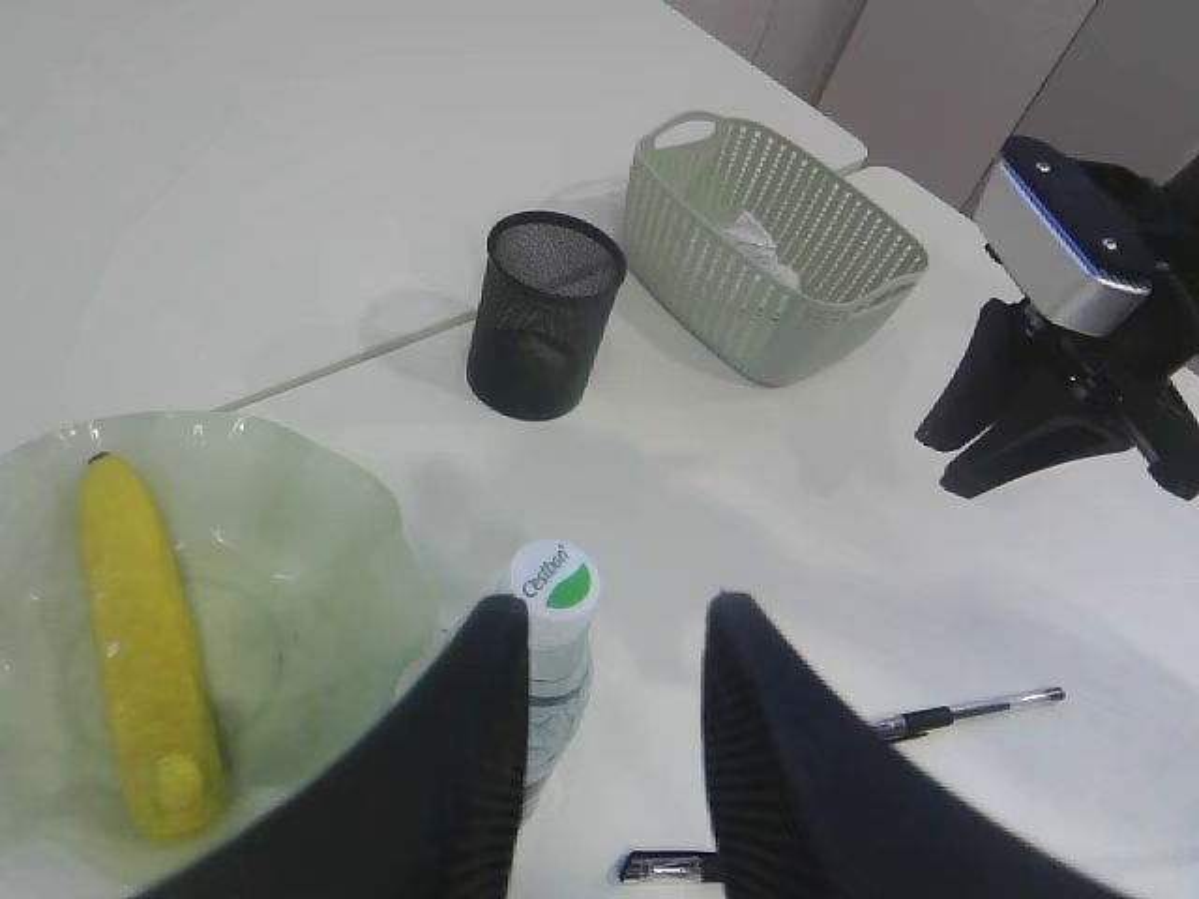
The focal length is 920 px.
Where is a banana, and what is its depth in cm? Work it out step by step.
Position in the image: (141, 647)
Edge pixels: (117, 455), (181, 841)
Span in the image = √((181 − 117)² + (841 − 455)²) = 391 px
True span ≈ 17.4 cm
Distance from the camera = focal length × true span ÷ span in the image = 920 × 17.4 ÷ 391 = 40.9 cm
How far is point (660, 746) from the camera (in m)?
0.457
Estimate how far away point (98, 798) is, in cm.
36.4
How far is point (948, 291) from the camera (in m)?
0.818
